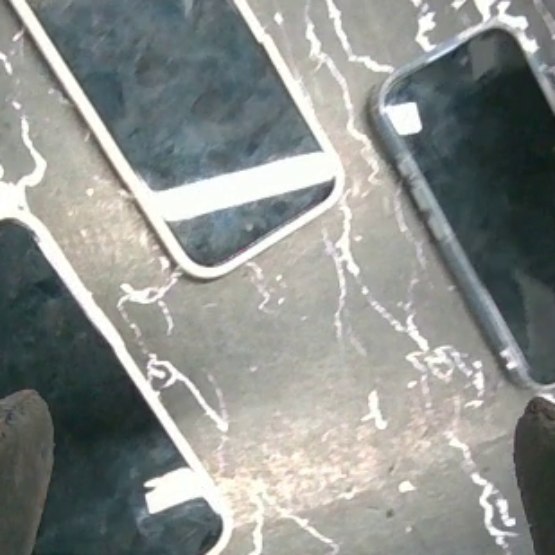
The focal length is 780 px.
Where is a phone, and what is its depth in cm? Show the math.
Pixel: (151, 40)
Edge pixels: (83, 115), (250, 13)
Apparent size = √((250 − 83)² + (115 − 13)²) = 196 px
True size ≈ 7.5 cm
Distance from the camera = focal length × true size ÷ apparent size = 780 × 7.5 ÷ 196 = 29.8 cm
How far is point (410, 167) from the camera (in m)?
0.32
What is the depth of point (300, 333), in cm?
31.5
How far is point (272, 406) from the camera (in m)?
0.31
